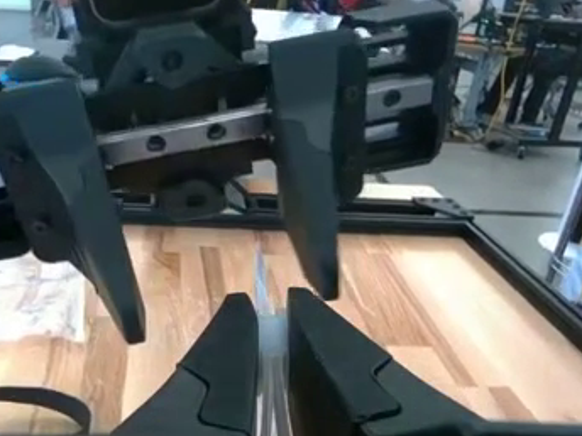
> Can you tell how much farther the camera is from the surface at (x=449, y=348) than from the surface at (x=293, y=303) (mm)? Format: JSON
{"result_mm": 410}
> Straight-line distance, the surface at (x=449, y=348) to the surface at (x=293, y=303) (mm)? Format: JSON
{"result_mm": 444}
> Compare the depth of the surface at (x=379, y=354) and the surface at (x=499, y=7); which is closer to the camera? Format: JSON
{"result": "surface at (x=379, y=354)"}
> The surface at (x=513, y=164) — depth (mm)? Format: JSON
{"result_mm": 4060}
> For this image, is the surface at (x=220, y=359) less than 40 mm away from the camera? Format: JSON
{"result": false}
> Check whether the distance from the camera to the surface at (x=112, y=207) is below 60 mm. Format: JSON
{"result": false}
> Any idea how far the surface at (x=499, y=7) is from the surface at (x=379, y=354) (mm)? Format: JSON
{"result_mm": 4719}
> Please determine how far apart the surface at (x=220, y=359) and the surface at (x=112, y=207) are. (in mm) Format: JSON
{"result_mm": 73}
